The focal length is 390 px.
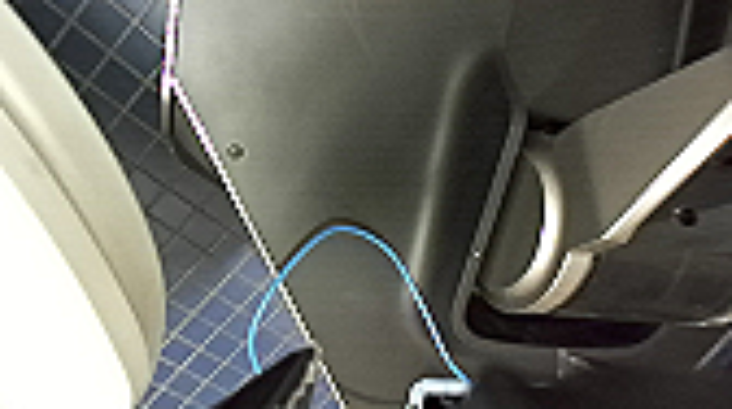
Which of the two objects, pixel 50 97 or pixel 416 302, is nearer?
pixel 50 97

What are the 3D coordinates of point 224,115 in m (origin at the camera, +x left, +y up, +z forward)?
(0.091, 0.067, 0.261)

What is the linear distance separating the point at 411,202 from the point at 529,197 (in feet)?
0.280

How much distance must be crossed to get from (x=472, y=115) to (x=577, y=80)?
12.7 centimetres

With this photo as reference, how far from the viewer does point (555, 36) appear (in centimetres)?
32.3

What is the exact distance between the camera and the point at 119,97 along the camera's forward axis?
0.527 meters

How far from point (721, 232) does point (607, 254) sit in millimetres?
51

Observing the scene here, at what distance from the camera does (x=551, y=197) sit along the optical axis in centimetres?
23.7

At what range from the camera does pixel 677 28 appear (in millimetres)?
342

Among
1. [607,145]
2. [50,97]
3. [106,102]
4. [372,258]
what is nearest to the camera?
[50,97]

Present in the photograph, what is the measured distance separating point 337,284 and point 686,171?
0.225 m

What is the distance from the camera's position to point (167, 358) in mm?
693

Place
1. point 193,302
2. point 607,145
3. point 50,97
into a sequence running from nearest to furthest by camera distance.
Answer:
point 50,97
point 607,145
point 193,302

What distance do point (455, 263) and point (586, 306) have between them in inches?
3.54

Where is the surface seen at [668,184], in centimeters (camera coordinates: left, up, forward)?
(-14.8, 1.4, 18.5)

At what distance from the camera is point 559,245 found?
23.1 cm

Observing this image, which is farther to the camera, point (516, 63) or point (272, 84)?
point (516, 63)

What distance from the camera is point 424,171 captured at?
0.974ft

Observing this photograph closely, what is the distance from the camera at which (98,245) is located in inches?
6.21

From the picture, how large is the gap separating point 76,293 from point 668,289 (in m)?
0.325

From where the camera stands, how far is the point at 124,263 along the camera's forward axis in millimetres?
174

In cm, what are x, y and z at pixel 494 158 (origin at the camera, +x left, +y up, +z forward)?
(-9.2, 3.8, 26.6)

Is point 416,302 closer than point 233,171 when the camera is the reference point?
No
